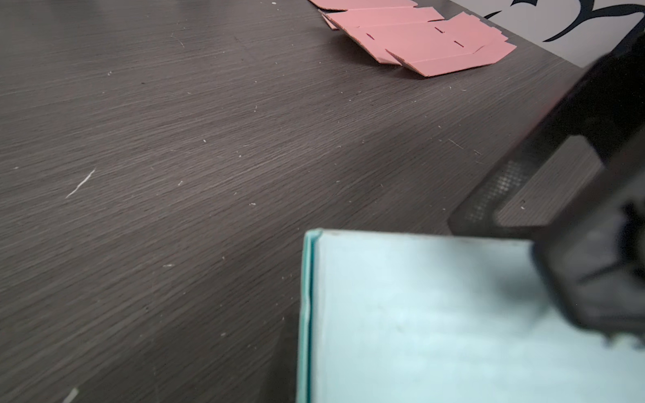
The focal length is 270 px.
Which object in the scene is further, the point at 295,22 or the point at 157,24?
the point at 295,22

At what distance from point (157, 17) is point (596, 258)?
16.66 inches

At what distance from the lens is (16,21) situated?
25.4cm

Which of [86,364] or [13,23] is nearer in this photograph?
[86,364]

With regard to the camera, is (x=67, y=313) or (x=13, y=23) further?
(x=13, y=23)

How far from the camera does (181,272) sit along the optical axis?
15.8 centimetres

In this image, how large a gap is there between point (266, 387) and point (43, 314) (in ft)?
0.377

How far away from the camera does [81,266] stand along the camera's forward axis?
5.87 inches

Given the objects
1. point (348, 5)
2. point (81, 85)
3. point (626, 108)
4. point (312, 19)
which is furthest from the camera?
point (348, 5)

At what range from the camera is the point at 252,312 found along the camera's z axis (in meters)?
0.155

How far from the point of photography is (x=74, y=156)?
18.4 centimetres

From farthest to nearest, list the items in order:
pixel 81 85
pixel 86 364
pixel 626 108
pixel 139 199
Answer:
1. pixel 81 85
2. pixel 139 199
3. pixel 86 364
4. pixel 626 108

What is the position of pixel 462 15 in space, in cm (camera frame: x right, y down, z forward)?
(24.8, -31.0, 47.2)

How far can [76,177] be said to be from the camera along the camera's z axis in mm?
176

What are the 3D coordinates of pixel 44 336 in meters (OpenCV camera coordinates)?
(-0.132, 0.059, 0.130)

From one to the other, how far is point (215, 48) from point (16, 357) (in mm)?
283

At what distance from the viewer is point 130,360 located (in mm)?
133

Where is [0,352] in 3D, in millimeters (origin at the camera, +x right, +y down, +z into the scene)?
(-146, 64, 124)

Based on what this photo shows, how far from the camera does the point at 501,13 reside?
551 millimetres

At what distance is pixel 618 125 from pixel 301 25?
1.186ft

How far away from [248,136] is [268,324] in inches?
5.47

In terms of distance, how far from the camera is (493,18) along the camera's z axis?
0.564m

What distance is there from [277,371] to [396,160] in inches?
8.02
